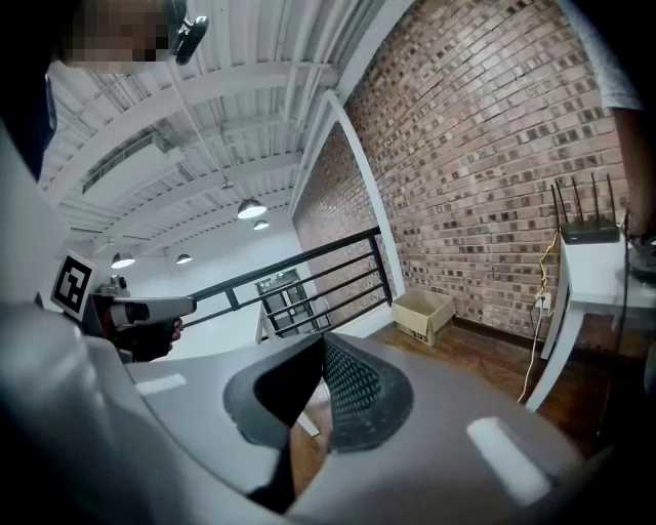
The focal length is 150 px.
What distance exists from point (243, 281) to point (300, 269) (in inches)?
192.48

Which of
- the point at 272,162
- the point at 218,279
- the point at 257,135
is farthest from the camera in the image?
the point at 218,279

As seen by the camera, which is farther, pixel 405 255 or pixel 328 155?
pixel 328 155

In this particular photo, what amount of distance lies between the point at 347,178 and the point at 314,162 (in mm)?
1014

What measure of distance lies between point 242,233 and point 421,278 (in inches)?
221.66

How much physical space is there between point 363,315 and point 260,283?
5.086 metres

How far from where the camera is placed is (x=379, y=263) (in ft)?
4.990

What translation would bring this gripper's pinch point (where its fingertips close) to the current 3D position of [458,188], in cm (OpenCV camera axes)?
(80.7, -49.4, 62.4)

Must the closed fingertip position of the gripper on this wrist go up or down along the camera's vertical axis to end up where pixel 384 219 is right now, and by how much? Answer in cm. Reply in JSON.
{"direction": "up", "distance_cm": 40.6}

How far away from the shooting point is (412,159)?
0.934 meters

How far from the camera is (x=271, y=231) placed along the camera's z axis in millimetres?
5478

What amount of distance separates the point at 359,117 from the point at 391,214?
1007 mm

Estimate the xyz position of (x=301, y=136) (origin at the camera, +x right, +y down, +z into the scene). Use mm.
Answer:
(-459, -2183, 2302)

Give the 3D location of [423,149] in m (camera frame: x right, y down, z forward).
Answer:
(0.650, -0.753, 0.818)

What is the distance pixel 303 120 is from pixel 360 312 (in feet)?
7.602

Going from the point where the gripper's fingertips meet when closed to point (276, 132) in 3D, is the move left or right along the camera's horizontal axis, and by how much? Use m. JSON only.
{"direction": "left", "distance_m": 0.810}

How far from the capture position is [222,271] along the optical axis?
15.991ft

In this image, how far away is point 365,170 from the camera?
123.8 cm

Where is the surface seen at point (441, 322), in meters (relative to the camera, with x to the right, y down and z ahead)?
(0.821, 0.452, 0.933)

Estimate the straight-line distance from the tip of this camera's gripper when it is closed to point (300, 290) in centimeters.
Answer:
583.5

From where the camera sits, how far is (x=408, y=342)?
1.106 meters

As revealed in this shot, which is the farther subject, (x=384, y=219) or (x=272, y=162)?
(x=272, y=162)

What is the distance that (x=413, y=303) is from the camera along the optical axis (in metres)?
1.369

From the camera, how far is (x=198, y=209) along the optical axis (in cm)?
318.0

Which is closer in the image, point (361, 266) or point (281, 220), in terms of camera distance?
point (361, 266)

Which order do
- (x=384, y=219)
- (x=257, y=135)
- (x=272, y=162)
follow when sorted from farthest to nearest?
(x=272, y=162) → (x=257, y=135) → (x=384, y=219)

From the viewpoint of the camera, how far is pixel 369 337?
4.497 ft
